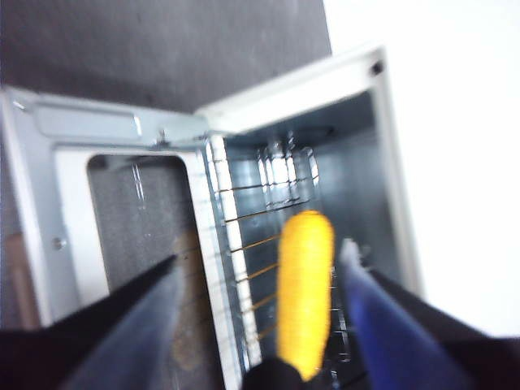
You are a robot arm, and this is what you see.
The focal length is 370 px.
Looking at this wrist-camera photo, should the end effector go up or down to be pointed right at the corn at (305, 293)?
down
20 cm forward along the gripper axis — would that still leave it short of the corn at (305, 293)?
no
Horizontal alignment with the corn at (305, 293) requires moving which way, left or right?
right
